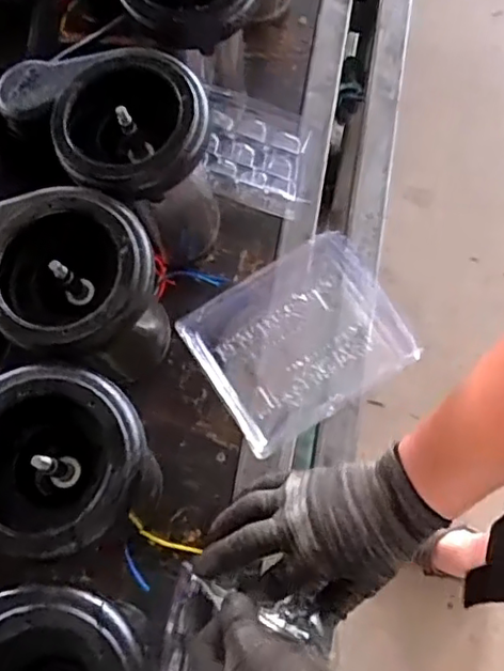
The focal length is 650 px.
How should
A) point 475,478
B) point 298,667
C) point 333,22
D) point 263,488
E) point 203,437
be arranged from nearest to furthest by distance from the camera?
1. point 298,667
2. point 475,478
3. point 263,488
4. point 203,437
5. point 333,22

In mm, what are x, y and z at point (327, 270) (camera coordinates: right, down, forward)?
(72, -62, 624)

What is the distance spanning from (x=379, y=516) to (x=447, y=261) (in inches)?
43.43

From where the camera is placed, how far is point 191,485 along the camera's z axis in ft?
1.951

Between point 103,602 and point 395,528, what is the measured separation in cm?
22.3

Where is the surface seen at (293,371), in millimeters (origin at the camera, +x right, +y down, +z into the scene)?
(38, 33, 610)

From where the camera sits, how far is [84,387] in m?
0.427

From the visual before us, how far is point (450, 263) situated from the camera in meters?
1.496

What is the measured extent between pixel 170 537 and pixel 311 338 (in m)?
0.220

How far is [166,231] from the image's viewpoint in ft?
1.973

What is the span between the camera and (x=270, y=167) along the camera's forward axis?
58.3cm

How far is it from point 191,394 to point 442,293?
1020 mm

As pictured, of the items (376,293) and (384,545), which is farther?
(376,293)

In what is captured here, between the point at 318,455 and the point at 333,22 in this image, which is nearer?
the point at 318,455

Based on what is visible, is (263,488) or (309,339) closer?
(263,488)

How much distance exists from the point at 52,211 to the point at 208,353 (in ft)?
0.647

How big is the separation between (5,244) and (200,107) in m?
0.173

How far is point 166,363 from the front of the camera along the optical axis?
2.032ft

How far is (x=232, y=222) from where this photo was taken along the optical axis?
0.645 meters

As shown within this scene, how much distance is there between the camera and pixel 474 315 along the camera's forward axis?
149.0 cm

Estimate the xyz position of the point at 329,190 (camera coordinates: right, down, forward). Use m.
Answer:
(0.160, -0.299, 1.340)

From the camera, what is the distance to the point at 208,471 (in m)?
0.593

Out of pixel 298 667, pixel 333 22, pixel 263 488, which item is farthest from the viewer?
pixel 333 22
